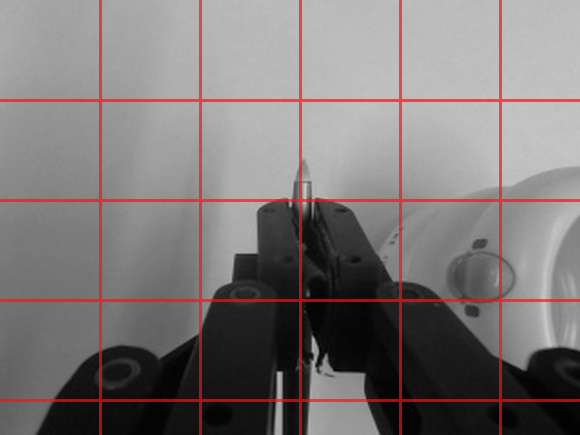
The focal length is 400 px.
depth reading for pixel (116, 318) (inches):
7
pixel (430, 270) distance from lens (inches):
6
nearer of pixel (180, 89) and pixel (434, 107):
pixel (180, 89)
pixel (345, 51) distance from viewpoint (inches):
9
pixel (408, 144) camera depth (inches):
9
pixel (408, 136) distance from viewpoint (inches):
9
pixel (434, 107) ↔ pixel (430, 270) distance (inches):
5
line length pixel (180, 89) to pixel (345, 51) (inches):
4
